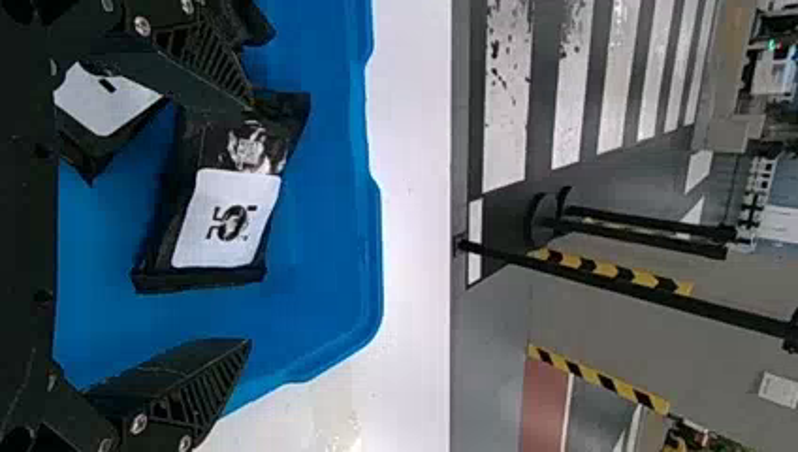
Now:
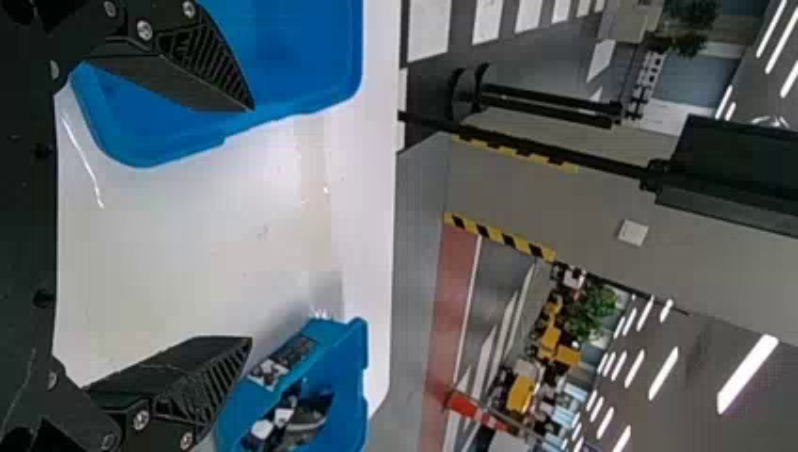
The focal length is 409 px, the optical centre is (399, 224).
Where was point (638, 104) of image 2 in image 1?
[752, 211]
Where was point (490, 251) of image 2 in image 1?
[585, 388]
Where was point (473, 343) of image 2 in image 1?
out of view
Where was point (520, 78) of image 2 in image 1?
[606, 196]
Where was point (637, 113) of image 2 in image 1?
[752, 221]
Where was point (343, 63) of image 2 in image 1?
[356, 303]
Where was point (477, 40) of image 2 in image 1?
[556, 165]
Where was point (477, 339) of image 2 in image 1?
out of view
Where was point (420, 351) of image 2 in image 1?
out of view
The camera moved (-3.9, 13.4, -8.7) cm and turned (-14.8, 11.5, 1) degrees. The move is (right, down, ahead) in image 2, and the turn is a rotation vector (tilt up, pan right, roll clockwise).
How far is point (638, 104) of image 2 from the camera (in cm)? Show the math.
In image 1: (752, 211)
Lens distortion: small
With the camera's turn undone = (752, 211) rotated by (14.8, -11.5, -1) degrees = (638, 106)
Shift in y = 106 - 104 = 2 px, too small to triangulate
Depth ≈ 1020.5 cm
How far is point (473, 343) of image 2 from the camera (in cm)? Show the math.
In image 1: out of view, so can't triangulate
Depth ≈ 507.8 cm
